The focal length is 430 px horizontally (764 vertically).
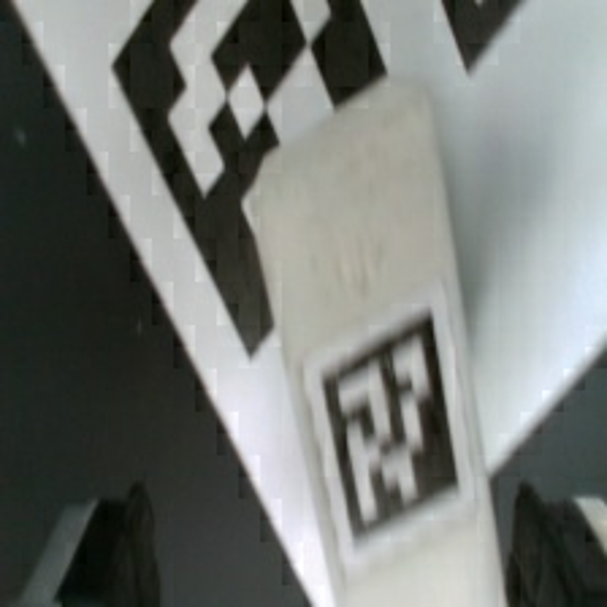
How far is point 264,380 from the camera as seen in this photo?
10.7 cm

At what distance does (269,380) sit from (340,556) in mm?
34

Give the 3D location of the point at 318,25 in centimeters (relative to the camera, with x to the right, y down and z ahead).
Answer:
(0.2, -3.4, 9.4)

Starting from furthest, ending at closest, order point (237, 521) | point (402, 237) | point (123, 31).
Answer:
1. point (237, 521)
2. point (123, 31)
3. point (402, 237)

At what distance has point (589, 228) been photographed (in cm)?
10.2

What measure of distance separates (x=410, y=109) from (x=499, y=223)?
1.71 inches

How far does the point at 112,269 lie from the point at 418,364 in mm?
72

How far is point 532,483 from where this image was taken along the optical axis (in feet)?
0.37

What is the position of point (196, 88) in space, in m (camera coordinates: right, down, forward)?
(-0.025, -0.026, 0.096)

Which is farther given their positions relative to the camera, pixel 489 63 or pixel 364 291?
pixel 489 63

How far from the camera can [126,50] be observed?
94 millimetres

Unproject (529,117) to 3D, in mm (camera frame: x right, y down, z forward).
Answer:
(50, -23, 97)

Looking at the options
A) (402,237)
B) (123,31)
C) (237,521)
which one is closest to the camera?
(402,237)

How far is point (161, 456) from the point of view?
0.11 meters

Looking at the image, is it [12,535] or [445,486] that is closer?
[445,486]

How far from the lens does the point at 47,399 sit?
108mm

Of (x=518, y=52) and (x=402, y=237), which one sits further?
(x=518, y=52)

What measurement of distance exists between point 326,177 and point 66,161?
0.07 metres

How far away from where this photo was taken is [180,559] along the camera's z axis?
0.12 m

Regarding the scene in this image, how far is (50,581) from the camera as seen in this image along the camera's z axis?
0.07m

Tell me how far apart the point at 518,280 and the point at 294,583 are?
0.07m

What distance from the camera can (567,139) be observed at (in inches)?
3.87
